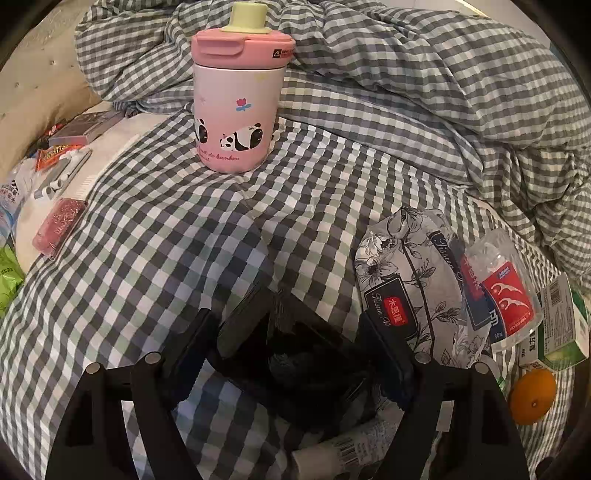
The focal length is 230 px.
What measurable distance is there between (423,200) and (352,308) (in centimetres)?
15.4

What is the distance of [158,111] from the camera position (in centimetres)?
26.1

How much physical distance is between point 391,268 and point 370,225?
5.8cm

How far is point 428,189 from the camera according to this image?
21.4 centimetres

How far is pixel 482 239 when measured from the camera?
126 mm

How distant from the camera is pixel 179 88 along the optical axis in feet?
0.75

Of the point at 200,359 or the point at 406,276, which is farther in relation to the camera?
the point at 406,276

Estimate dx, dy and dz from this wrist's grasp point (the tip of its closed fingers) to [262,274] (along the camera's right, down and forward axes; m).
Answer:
(-0.014, -0.022, 0.001)

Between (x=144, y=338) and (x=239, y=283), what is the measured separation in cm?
6.7

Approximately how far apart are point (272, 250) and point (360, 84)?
214 millimetres

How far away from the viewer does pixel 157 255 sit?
13.5cm

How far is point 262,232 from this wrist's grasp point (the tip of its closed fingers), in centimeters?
5.9

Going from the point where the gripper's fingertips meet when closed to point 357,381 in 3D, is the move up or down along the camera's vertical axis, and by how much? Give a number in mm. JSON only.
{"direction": "down", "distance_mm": 24}

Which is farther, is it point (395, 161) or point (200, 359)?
point (395, 161)

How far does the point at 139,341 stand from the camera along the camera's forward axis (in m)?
0.10

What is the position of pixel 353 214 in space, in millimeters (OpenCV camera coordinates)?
(55, -32, 182)

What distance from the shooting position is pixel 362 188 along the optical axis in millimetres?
204

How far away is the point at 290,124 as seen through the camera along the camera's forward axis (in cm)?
23.8

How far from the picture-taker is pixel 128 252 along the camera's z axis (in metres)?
0.13

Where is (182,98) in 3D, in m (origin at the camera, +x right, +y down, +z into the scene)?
(-0.146, -0.215, 0.237)

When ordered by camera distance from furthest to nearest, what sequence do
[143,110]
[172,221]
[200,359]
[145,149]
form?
[143,110] → [145,149] → [172,221] → [200,359]

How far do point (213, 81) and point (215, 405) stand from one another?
0.21 metres

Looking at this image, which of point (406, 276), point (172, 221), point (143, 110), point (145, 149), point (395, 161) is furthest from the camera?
point (143, 110)

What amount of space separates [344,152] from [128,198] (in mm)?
225

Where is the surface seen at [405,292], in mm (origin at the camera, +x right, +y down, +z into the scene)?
(66, 22, 113)

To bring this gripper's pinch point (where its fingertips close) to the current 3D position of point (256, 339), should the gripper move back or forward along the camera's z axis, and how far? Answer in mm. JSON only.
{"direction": "back", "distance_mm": 36}

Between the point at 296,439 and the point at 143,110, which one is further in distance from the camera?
the point at 143,110
